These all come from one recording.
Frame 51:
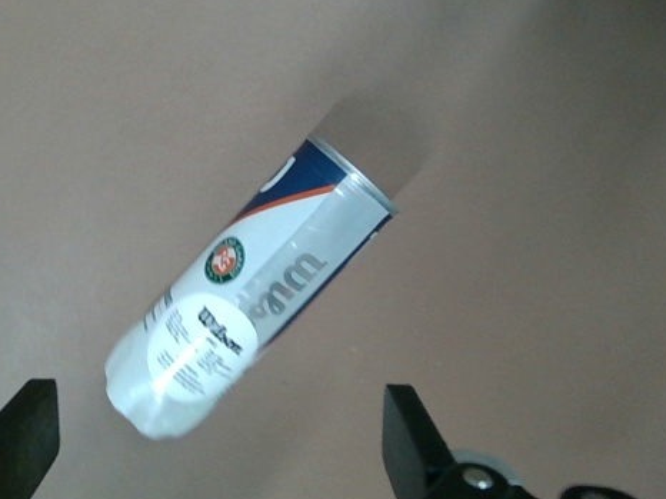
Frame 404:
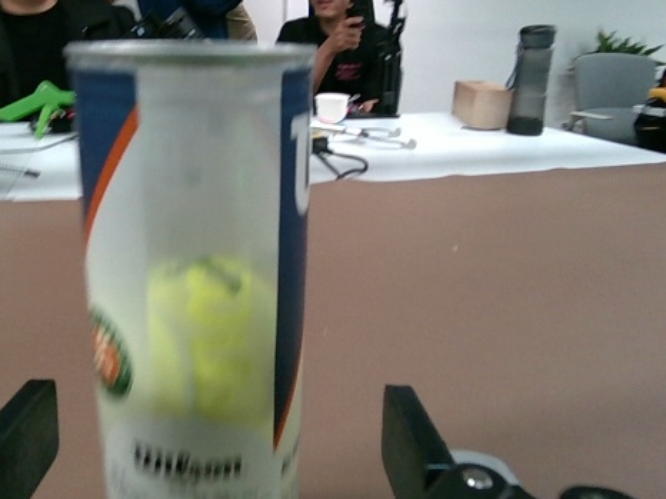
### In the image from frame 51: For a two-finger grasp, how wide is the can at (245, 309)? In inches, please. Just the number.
2.7

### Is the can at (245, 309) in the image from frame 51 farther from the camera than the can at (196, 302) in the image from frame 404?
Yes.

